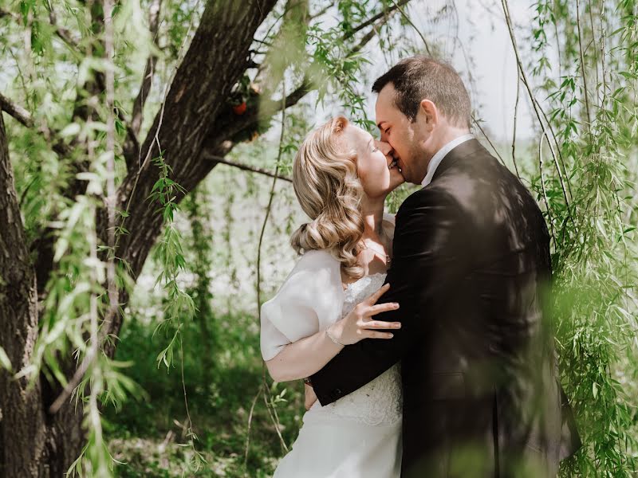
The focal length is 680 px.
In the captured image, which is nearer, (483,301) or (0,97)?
(483,301)

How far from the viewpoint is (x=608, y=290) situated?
204 centimetres

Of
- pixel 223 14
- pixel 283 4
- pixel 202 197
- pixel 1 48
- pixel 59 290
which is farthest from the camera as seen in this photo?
pixel 202 197

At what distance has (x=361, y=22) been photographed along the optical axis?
3.24m

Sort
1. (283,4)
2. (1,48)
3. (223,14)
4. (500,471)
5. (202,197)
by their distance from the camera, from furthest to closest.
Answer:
(202,197) → (283,4) → (1,48) → (223,14) → (500,471)

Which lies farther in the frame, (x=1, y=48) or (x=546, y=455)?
(x=1, y=48)

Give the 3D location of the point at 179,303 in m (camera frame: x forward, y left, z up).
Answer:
(2.03, 0.42, -0.20)

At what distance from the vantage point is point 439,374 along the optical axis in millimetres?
1855

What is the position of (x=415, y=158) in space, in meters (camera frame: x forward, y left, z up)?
(2.12, -0.30, 0.25)

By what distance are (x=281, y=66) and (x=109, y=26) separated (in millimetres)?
1564

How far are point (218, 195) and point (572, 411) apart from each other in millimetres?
3618

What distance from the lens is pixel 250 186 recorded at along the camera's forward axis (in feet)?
16.4

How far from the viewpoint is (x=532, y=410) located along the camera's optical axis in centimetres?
191

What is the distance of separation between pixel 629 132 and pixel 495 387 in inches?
44.3

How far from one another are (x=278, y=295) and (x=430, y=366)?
0.51 m

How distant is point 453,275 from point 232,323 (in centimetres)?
510

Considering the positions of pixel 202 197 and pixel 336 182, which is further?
pixel 202 197

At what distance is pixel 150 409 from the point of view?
5.34 metres

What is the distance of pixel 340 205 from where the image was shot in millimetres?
2078

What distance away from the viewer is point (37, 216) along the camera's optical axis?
1566mm

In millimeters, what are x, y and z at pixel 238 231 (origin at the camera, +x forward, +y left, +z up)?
(5622, 667, 63)

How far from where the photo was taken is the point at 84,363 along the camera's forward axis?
144cm

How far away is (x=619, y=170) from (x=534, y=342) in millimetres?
594
